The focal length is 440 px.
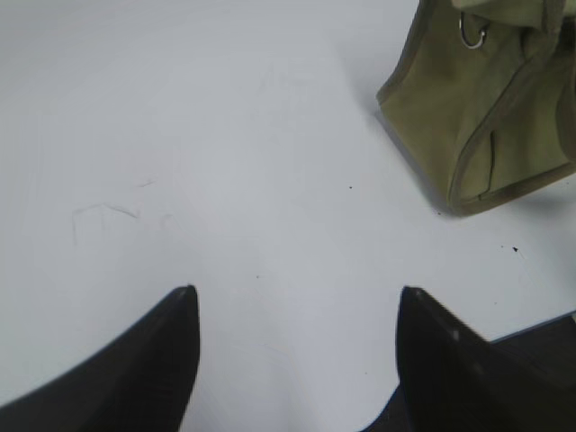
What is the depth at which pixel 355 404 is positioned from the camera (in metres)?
0.31

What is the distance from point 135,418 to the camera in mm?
77

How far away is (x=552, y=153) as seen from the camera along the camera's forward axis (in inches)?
14.25

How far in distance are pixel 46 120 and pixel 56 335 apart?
0.742ft

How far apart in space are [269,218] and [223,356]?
123mm

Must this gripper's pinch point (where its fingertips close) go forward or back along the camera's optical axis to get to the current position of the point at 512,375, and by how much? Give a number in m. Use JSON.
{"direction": "back", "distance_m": 0.043}

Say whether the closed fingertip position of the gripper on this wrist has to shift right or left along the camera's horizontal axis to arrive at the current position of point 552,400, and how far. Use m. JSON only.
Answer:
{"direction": "right", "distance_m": 0.039}

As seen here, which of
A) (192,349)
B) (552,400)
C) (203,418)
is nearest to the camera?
(552,400)

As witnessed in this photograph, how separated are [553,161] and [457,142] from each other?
8.4 cm

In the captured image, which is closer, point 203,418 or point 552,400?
point 552,400

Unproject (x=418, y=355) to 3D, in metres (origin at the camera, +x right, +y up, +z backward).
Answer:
(0.030, -0.035, -0.102)

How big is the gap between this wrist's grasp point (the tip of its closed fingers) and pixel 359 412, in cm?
22.5

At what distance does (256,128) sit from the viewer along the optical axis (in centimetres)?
45.2

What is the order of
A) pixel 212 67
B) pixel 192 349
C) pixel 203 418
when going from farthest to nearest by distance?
pixel 212 67
pixel 203 418
pixel 192 349

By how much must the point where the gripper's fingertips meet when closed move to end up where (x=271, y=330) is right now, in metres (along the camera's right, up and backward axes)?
(-0.015, -0.067, -0.219)

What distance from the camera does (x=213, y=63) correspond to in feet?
1.66

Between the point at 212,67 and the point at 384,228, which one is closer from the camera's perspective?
the point at 384,228

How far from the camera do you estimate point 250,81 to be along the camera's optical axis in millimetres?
490

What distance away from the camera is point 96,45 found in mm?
515

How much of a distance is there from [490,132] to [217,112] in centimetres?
26.3

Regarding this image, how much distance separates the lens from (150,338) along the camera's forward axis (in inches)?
3.51

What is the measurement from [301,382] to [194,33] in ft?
1.35

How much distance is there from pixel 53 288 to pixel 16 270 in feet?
0.12

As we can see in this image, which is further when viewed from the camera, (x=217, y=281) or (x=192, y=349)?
(x=217, y=281)

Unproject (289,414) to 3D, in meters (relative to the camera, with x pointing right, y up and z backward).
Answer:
(0.001, -0.147, -0.309)

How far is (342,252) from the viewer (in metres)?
0.38

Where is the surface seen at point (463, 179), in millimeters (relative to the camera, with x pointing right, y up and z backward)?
(146, 18, -369)
